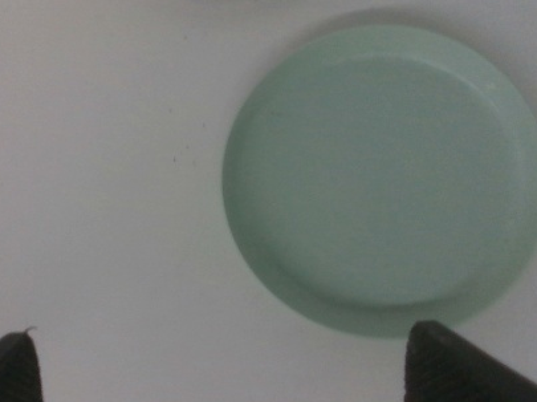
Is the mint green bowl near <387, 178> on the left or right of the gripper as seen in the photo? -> right
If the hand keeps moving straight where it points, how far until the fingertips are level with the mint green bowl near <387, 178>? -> 254 mm
